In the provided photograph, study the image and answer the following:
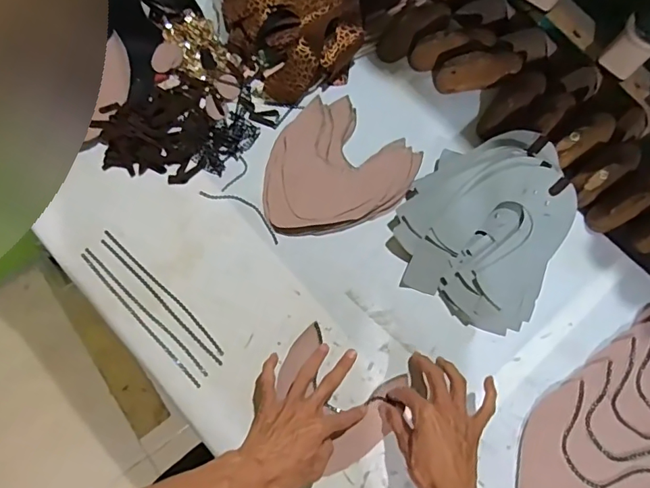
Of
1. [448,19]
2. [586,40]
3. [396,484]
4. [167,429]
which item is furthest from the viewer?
[167,429]

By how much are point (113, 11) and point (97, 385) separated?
3.360ft

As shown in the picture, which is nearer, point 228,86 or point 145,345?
point 145,345

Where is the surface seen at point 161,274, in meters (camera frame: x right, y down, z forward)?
(-0.221, 0.041, 0.654)

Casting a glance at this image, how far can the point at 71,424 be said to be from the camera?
1345mm

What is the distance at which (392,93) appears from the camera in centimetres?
73.5

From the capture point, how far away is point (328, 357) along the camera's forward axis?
0.62m

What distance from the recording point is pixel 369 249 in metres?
0.66

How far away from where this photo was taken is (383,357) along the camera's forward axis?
0.63 metres

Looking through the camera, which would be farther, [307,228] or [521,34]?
[521,34]

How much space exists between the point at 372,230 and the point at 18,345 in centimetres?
121.1

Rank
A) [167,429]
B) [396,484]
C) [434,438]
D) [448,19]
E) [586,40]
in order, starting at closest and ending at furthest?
[434,438] < [396,484] < [586,40] < [448,19] < [167,429]

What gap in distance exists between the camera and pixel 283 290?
643 millimetres

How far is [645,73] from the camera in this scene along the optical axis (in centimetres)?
61.9

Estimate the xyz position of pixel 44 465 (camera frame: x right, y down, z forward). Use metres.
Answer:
(-0.761, 0.600, 1.315)

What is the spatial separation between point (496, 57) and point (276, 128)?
34.7 centimetres

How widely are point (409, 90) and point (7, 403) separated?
4.443ft

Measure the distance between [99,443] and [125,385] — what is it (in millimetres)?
167

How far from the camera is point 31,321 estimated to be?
54.64 inches

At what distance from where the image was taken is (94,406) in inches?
52.78

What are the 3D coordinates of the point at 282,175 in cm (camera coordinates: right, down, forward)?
(-6.0, -9.7, 68.9)

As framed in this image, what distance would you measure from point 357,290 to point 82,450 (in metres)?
1.09

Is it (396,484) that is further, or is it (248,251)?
(248,251)
